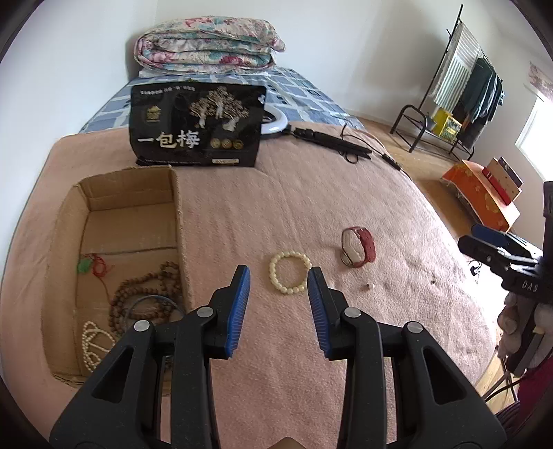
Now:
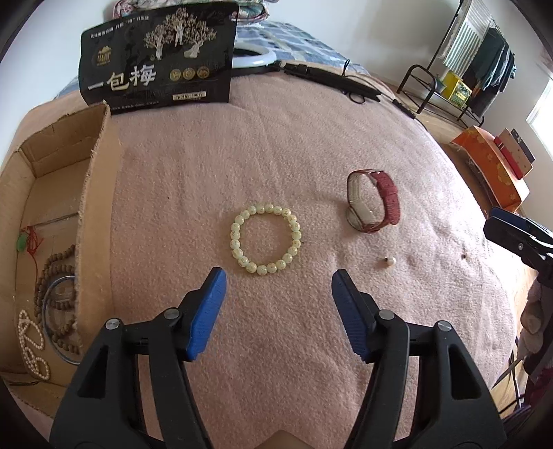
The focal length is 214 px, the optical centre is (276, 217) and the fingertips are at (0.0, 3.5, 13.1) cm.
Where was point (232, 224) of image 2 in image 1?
[269, 263]
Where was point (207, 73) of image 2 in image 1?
[241, 145]
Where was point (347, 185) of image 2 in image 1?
[341, 237]
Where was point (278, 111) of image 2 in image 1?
[292, 177]
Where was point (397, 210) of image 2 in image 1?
[373, 253]
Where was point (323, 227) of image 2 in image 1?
[326, 265]
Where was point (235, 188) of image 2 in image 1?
[268, 239]
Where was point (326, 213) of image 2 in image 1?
[327, 256]
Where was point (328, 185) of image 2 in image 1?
[329, 237]
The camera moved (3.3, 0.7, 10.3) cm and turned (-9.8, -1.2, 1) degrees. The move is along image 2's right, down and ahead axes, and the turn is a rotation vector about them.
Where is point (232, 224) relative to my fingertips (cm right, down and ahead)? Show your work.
Same point in image 1: (269, 263)
Lens distortion: small
Corrected for the turn = (269, 263) rotated by (9.8, 1.2, -1) degrees = (274, 226)
Disparity in x = 274 - 232 = 42 px
Pixels from centre = 274 - 276 = -2 px
Depth = (focal length * move right - pixels from centre * move ahead) / disparity = (214 * 3.3 - (-2) * 10.3) / 42 = (706.2 - (-20.6)) / 42 = 726.8 / 42 = 17.3 cm
Right of the camera = (x - centre x) * depth / focal length = (232 - 276) * 17.3 / 214 = -3.6 cm
Down from the camera = (y - centre y) * depth / focal length = (224 - 217) * 17.3 / 214 = 0.6 cm
From the fingertips = (right, down, depth) - fingertips = (-3.6, 0.6, 17.3) - (0.0, 3.5, 13.1) = (-3.6, -2.9, 4.2) cm
Is that point where the fingertips would close? no
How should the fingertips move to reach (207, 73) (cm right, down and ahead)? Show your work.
Same point in image 1: (241, 145)
Lens distortion: too large to triangulate
Estimated depth ≈ 22.1 cm
Right of the camera ≈ -9.0 cm
Down from the camera ≈ -18.8 cm
From the fingertips = (right, down, depth) - fingertips = (-9.0, -18.8, 22.1) - (0.0, 3.5, 13.1) = (-9.0, -22.3, 9.0) cm
Is that point where the fingertips would close? no
